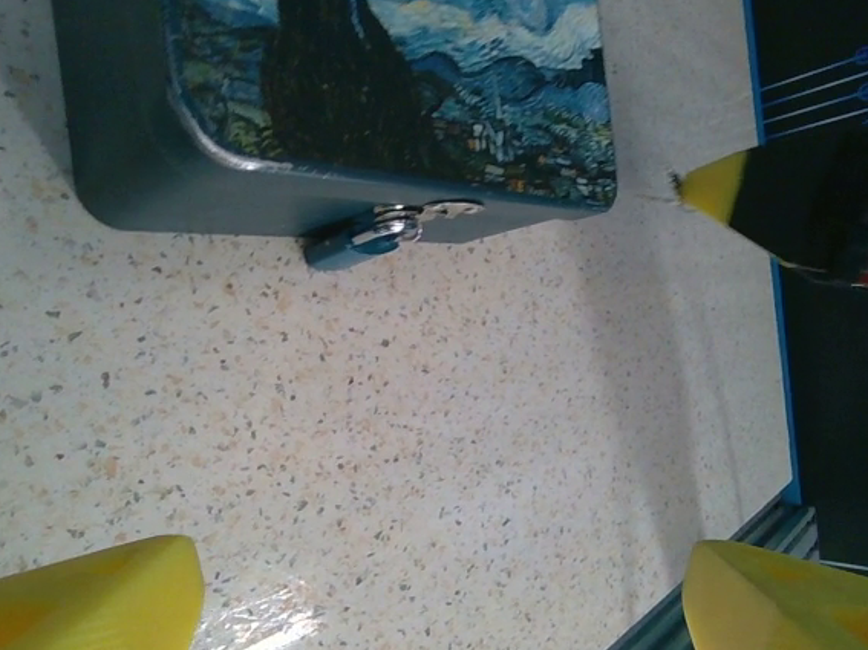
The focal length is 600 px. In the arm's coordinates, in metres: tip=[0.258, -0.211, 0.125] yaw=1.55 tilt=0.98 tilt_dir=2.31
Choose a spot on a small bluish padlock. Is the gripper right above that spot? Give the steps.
Small bluish padlock: pixel (374, 234)
Going straight down, the gripper lands at: (152, 502)
Error right in the picture ~ 0.051 m
Error up in the picture ~ 0.085 m
Picture right, in the arm's axes = (cos(yaw), sin(yaw)) = (cos(1.55), sin(1.55)) = (0.021, 1.000)
Picture up, in the arm's axes = (-sin(yaw), cos(yaw)) = (-1.000, 0.021)
Move = error right * picture right + error up * picture up = 0.051 * (0.021, 1.000) + 0.085 * (-1.000, 0.021) = (-0.084, 0.053) m
Target = tip + move = (0.258, -0.211) + (-0.084, 0.053) = (0.174, -0.158) m
Distance to move = sqrt((-0.084)**2 + 0.053**2) = 0.099 m
Lined up (within 0.02 m)? 0.099 >= 0.02, so no
